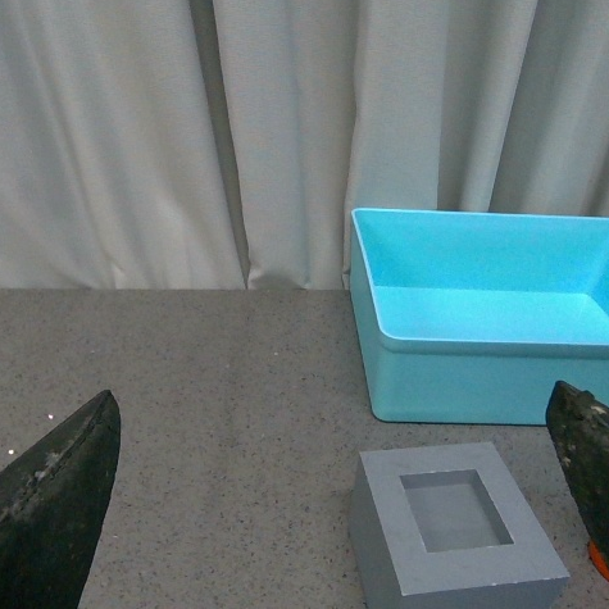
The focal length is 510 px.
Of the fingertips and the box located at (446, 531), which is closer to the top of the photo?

The fingertips are closer to the top edge than the box located at (446, 531).

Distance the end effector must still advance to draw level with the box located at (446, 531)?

11.3 centimetres forward.

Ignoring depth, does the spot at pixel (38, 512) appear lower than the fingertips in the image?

Yes.

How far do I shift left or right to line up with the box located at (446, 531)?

8.8 centimetres right, roughly.

